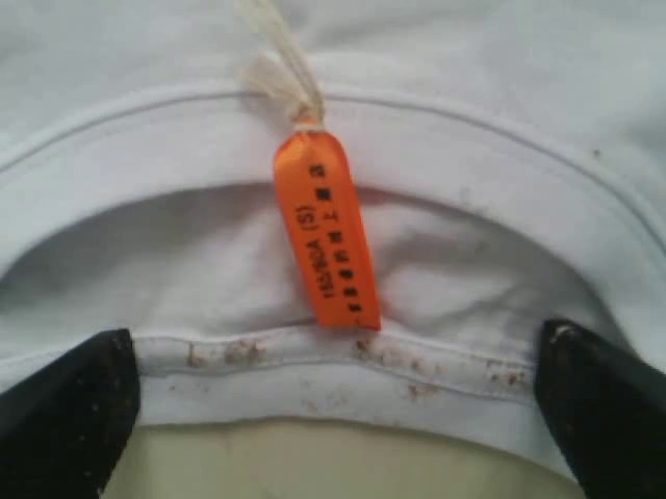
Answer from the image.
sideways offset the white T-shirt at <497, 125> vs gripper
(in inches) 1.2 inches to the right
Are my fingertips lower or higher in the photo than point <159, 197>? lower
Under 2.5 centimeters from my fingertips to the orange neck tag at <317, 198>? nope
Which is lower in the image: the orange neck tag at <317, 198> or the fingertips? the fingertips
